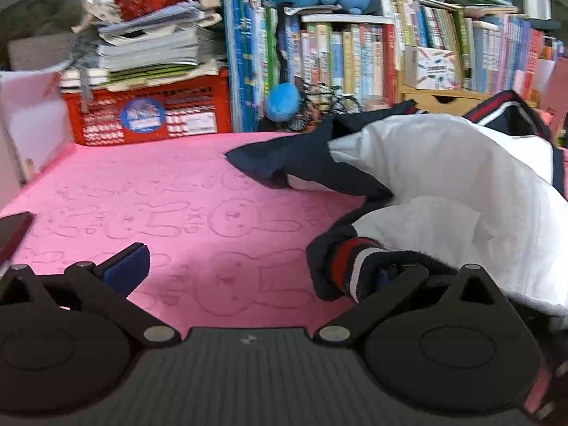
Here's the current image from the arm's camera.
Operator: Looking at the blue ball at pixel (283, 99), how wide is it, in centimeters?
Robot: roughly 6.6 cm
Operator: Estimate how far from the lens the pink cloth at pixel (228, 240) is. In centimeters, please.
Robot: roughly 29.2 cm
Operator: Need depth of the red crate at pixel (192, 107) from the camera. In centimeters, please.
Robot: roughly 56.4 cm
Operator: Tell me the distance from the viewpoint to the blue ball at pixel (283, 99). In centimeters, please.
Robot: roughly 54.3 cm
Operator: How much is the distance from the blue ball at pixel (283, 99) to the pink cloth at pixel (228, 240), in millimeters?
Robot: roughly 335 mm
